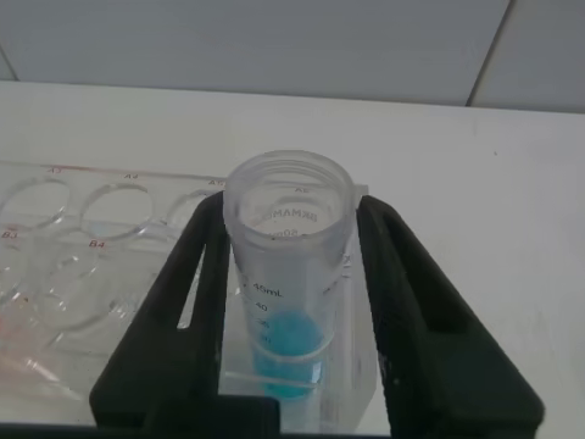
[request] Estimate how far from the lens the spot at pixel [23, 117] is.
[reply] ~31.5 centimetres
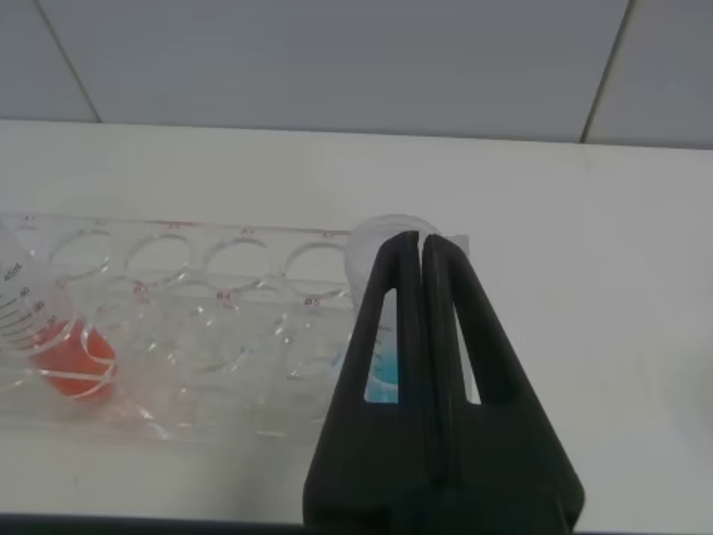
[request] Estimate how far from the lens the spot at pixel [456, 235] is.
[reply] ~30.9 centimetres
